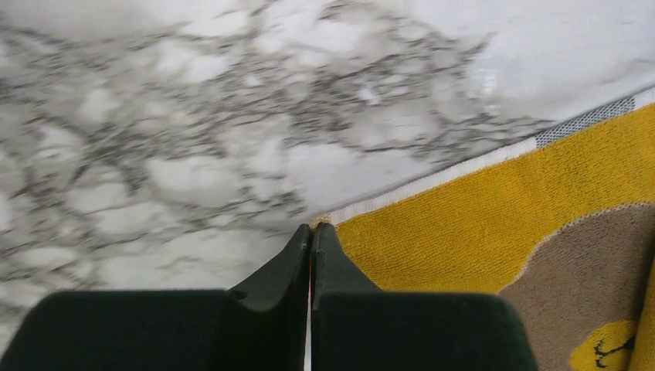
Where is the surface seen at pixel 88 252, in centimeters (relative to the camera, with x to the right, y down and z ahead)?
(-10.9, 2.8, 14.9)

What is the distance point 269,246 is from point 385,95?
3.32 inches

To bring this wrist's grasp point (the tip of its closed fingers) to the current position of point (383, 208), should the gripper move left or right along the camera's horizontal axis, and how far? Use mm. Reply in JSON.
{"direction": "right", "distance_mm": 31}

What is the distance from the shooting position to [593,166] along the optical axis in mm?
153

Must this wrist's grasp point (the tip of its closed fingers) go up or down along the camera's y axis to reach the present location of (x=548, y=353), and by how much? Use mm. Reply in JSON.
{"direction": "down", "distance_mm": 67}

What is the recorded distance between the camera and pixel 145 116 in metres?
0.138

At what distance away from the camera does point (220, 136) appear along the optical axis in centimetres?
14.2

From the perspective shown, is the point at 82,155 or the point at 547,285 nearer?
the point at 82,155

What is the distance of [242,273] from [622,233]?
7.18 inches

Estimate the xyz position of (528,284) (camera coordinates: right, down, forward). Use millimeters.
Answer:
(98, 47, 164)

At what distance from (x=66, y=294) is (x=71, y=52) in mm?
139

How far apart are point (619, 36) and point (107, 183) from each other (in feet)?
0.755

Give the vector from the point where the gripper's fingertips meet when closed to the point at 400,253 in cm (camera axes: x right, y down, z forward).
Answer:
(4.0, 1.2, 0.9)

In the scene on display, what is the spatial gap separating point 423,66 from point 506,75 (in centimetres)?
3.7

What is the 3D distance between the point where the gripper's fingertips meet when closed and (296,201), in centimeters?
1.6

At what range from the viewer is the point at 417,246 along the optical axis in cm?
15.7

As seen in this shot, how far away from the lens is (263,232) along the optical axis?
0.500ft

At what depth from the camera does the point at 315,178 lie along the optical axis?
149mm

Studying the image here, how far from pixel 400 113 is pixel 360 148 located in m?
0.023

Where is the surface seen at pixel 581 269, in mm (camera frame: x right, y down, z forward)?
(123, 39, 163)

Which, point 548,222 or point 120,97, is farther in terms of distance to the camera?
point 548,222

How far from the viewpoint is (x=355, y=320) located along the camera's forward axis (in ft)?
0.105

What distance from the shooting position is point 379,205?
0.153 m

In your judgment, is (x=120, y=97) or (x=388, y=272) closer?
(x=120, y=97)

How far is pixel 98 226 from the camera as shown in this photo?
0.481 ft
